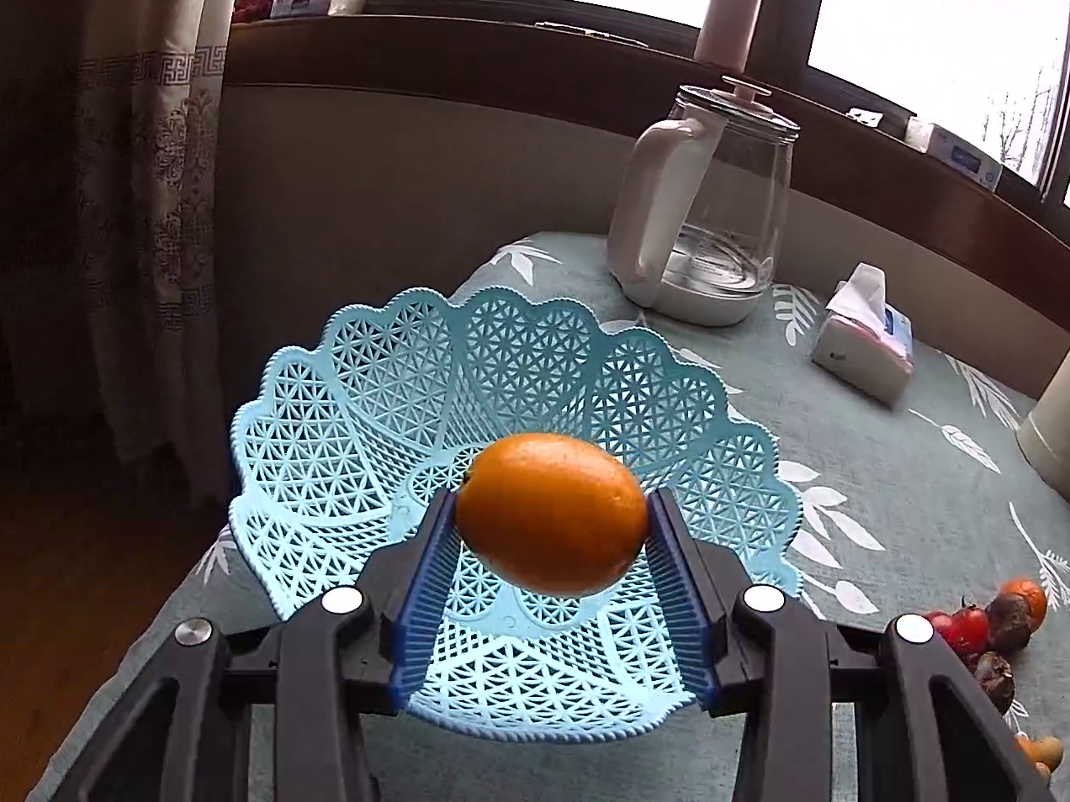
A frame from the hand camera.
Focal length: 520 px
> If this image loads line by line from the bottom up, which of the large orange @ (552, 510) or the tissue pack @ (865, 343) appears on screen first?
The large orange
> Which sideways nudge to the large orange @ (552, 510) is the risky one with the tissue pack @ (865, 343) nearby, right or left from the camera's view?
Right
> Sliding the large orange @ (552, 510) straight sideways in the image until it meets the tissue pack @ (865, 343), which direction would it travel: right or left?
Right
